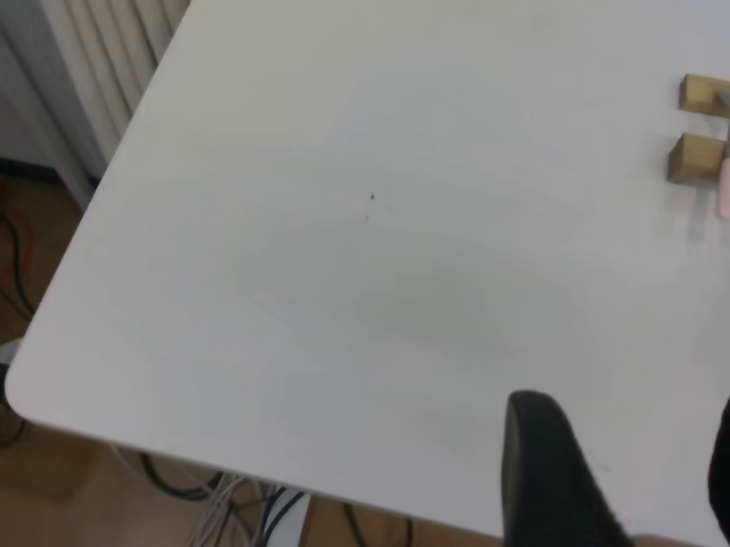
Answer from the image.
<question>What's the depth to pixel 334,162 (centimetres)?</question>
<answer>58</answer>
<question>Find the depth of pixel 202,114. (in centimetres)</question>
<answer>60</answer>
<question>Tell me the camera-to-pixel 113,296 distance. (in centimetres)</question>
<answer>52</answer>
